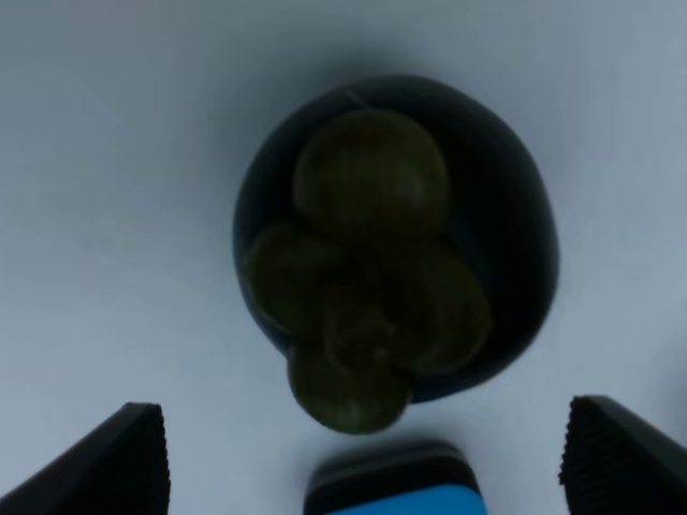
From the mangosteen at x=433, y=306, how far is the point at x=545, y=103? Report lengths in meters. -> around 0.063 m
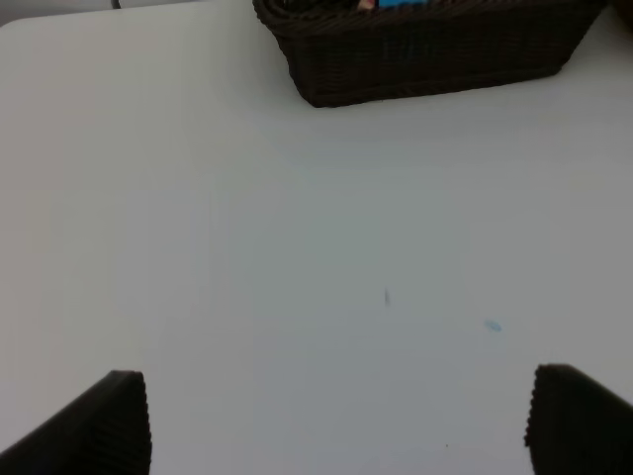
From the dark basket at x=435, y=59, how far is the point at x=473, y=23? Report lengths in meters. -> around 0.040 m
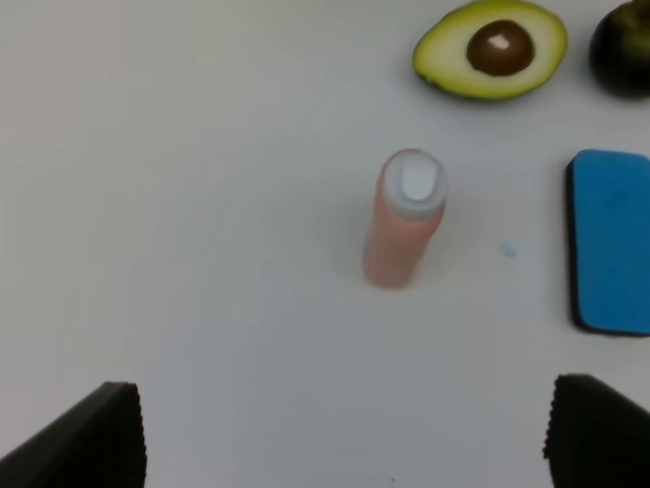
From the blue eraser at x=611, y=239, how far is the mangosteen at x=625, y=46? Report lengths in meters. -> around 0.120 m
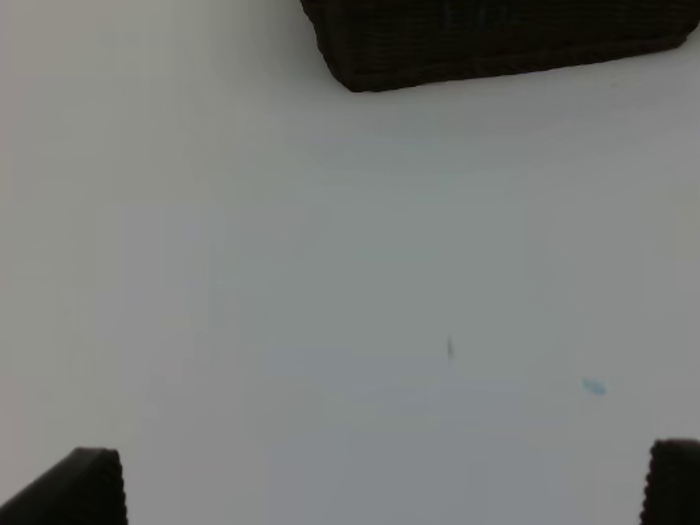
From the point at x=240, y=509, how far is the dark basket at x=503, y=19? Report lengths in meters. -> around 0.296 m
